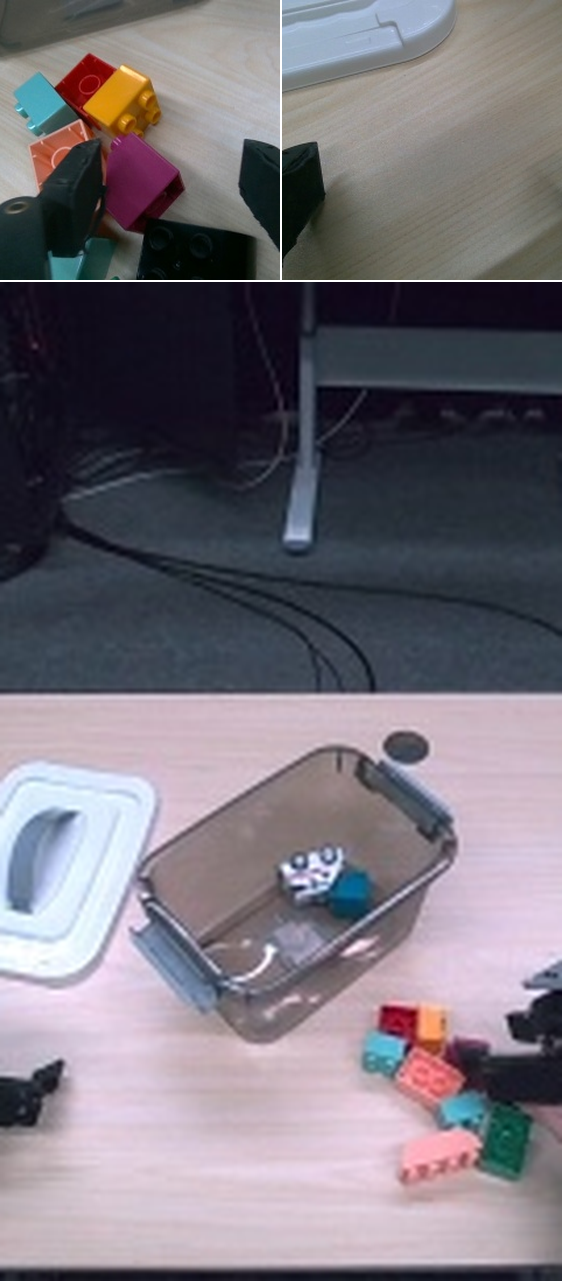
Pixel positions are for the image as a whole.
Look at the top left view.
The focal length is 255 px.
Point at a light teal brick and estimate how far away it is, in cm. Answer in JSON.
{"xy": [40, 105], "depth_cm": 13.2}
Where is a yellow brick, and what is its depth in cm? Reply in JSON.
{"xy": [121, 98], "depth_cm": 12.3}
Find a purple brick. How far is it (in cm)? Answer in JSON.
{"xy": [141, 180], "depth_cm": 9.5}
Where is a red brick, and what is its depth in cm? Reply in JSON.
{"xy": [84, 82], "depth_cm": 14.6}
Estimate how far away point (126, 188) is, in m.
0.091
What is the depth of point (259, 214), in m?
0.084
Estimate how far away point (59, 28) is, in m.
0.195
